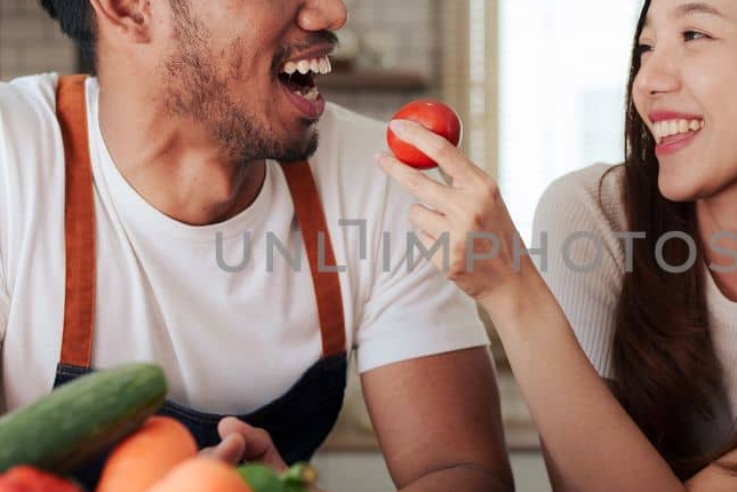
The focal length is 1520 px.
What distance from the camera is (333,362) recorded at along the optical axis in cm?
192

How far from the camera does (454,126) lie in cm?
166

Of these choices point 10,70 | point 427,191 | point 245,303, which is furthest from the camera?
point 10,70

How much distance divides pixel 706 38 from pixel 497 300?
19.0 inches

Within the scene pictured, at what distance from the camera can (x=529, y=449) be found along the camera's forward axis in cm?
342

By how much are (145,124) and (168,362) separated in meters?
0.30

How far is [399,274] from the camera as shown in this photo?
6.29ft

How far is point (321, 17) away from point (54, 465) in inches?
36.6

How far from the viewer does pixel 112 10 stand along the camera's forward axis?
76.7 inches

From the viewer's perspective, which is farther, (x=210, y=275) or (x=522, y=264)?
(x=210, y=275)

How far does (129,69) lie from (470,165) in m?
0.57

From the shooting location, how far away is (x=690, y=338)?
1829mm

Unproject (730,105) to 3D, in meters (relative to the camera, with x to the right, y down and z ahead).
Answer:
(0.43, -0.17, 1.79)

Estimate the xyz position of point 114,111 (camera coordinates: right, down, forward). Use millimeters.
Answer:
(-320, -170, 1959)

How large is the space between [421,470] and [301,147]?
42 centimetres

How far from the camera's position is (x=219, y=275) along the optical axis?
1.91 meters

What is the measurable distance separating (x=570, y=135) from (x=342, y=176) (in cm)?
248

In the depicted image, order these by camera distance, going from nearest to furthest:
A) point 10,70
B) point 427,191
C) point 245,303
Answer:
1. point 427,191
2. point 245,303
3. point 10,70

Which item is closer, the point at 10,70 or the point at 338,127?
the point at 338,127

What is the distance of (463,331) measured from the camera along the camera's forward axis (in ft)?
6.21

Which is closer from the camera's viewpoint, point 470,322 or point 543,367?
point 543,367

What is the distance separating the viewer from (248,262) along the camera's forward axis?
1.92m

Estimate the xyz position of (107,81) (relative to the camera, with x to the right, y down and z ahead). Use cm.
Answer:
(-33, -21, 198)
